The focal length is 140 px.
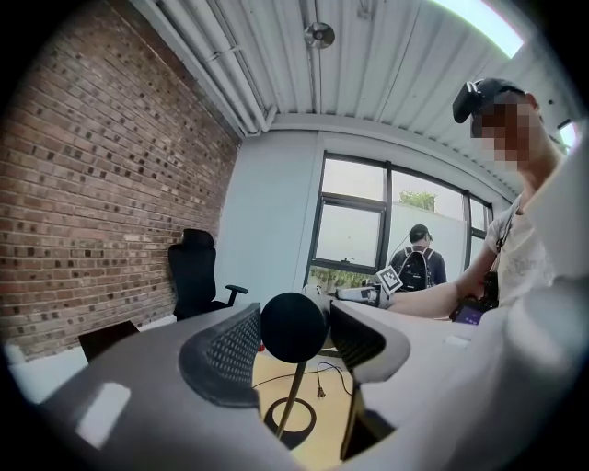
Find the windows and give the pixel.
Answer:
(354, 230)

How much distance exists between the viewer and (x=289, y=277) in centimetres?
149.6

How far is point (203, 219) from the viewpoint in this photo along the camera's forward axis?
1356mm

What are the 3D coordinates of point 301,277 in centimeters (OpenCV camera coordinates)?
(9.5, 45.5, 148.1)

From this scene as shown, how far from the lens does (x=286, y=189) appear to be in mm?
1578

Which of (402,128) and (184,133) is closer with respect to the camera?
(184,133)

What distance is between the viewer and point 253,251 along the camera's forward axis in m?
1.57

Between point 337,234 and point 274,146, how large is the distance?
1414 mm

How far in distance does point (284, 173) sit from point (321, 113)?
3.119 ft

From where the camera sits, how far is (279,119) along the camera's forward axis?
149.6cm

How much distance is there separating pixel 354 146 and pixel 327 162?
434 millimetres

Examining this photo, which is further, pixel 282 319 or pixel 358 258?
pixel 358 258

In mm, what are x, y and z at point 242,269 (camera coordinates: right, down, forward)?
(-595, 394, 1569)

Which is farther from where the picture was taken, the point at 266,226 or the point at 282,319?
the point at 266,226

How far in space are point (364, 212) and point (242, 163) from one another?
5.758ft

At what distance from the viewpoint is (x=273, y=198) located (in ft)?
5.21

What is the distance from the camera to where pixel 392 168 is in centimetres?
162.5

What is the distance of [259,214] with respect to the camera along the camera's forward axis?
1.59 metres
